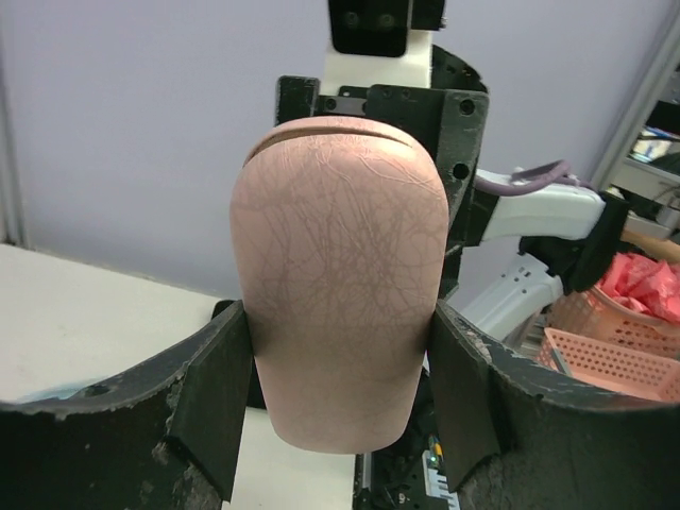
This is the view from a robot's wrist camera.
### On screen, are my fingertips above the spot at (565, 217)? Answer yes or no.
no

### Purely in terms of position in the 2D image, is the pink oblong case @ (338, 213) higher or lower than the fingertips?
higher

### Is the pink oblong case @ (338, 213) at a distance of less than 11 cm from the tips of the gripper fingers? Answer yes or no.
yes

